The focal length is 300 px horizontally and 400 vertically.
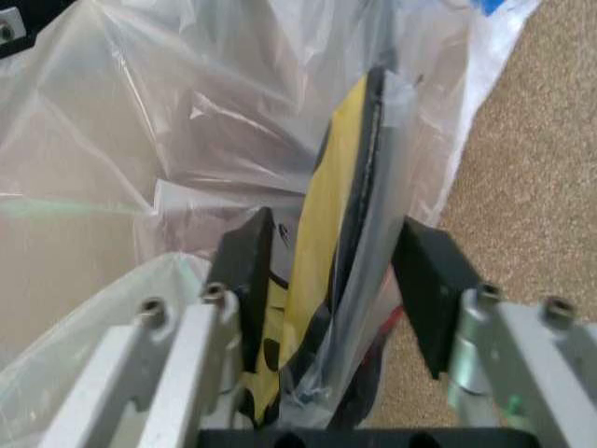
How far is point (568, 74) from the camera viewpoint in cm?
27.9

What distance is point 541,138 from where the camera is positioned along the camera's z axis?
279 millimetres

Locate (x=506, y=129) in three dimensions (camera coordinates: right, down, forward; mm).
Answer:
(207, -71, 292)

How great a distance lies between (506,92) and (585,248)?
0.128 meters

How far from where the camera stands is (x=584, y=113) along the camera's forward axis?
0.269m

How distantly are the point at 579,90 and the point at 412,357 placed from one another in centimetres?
24.1

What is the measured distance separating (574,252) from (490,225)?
0.064m

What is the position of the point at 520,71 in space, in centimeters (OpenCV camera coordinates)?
(22.2, -11.5, 29.5)

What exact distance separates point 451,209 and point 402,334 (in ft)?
0.349

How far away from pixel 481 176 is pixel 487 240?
0.048 metres

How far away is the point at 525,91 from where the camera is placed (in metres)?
0.290

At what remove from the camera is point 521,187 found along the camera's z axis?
0.920 feet

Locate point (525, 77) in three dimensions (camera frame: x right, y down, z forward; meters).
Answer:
(0.226, -0.110, 0.292)

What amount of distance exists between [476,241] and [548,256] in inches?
2.23

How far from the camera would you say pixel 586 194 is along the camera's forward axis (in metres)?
0.260

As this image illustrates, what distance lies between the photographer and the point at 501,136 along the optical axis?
293 mm

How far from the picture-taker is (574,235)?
0.850ft

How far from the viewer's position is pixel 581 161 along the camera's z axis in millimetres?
265
